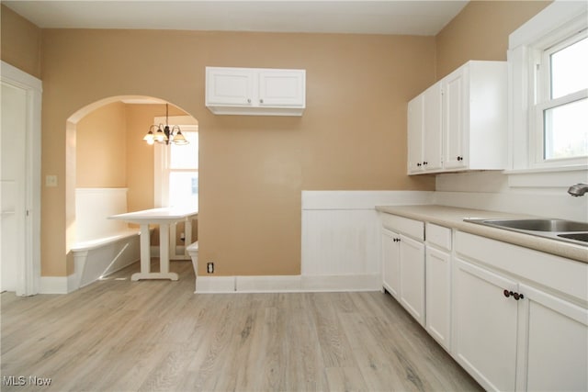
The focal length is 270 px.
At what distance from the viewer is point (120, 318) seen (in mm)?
2334

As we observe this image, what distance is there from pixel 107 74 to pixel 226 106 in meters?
1.41

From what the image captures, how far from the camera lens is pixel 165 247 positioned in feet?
10.9

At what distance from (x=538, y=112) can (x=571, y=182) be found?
1.85 ft

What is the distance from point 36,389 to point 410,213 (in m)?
2.62

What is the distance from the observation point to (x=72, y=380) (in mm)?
1593

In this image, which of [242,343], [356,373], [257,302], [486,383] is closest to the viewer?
[486,383]

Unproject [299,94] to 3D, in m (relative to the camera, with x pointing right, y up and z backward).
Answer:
(0.06, 0.98, -2.61)

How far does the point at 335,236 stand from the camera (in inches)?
117

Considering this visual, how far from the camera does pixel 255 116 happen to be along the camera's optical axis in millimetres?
2893

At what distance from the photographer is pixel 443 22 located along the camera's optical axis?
109 inches

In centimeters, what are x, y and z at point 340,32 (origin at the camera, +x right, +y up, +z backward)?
(50, 177, -295)

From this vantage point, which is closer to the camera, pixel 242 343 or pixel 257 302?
pixel 242 343

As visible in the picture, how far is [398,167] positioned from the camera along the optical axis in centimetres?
303

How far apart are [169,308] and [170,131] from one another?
8.97 ft

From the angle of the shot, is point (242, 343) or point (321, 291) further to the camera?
point (321, 291)

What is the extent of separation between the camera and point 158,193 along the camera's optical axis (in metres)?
4.31

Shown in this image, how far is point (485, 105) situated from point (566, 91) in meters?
0.42

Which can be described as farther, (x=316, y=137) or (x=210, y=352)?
(x=316, y=137)

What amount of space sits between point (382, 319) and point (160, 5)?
3440mm

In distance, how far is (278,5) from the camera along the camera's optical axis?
252cm

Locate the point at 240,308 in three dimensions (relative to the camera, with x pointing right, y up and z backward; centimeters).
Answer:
(-50, -104, -252)

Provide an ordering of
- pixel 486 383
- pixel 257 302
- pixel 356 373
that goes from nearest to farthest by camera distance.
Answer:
pixel 486 383, pixel 356 373, pixel 257 302
